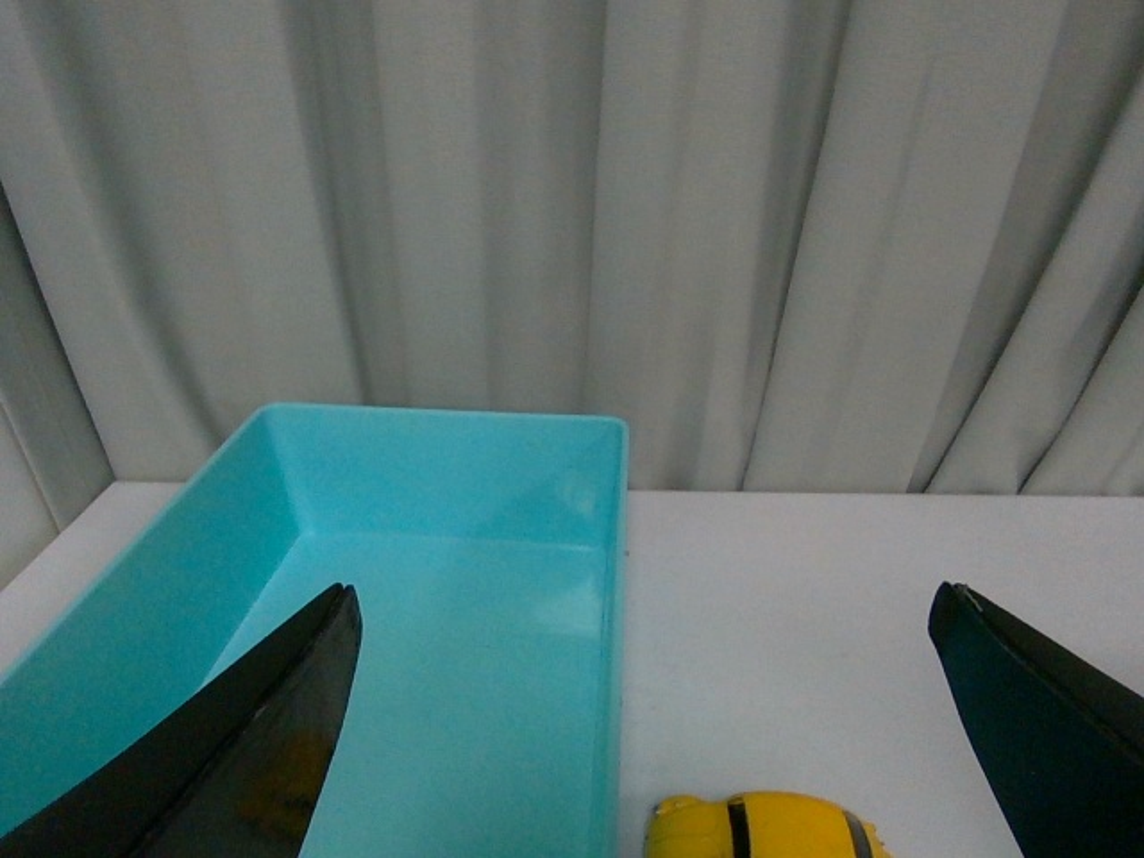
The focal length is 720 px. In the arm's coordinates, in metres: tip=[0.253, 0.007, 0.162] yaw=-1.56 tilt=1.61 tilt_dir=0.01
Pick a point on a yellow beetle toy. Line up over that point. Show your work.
Yellow beetle toy: pixel (760, 828)
Going straight down, the gripper lands: below the picture
Error right in the picture ~ 0.072 m
Error up in the picture ~ 0.099 m
Picture right, in the arm's axes = (cos(yaw), sin(yaw)) = (cos(-1.56), sin(-1.56)) = (0.011, -1.000)
Picture up, in the arm's axes = (-sin(yaw), cos(yaw)) = (1.000, 0.011)
Move = error right * picture right + error up * picture up = 0.072 * (0.011, -1.000) + 0.099 * (1.000, 0.011) = (0.100, -0.071) m
New position = tip + move = (0.253, 0.007) + (0.100, -0.071) = (0.353, -0.064) m
Length of the move = sqrt(0.100**2 + (-0.071)**2) = 0.123 m
Lined up already (within 0.02 m)? 0.123 >= 0.02, so no
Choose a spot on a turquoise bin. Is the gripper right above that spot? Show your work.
Turquoise bin: pixel (456, 592)
Going straight down, the gripper lands: below the picture
Error right in the picture ~ -0.076 m
Error up in the picture ~ 0.283 m
Picture right, in the arm's axes = (cos(yaw), sin(yaw)) = (cos(-1.56), sin(-1.56)) = (0.011, -1.000)
Picture up, in the arm's axes = (-sin(yaw), cos(yaw)) = (1.000, 0.011)
Move = error right * picture right + error up * picture up = -0.076 * (0.011, -1.000) + 0.283 * (1.000, 0.011) = (0.282, 0.079) m
New position = tip + move = (0.253, 0.007) + (0.282, 0.079) = (0.535, 0.086) m
Length of the move = sqrt(0.282**2 + 0.079**2) = 0.293 m
Lined up (within 0.02 m)? 0.293 >= 0.02, so no
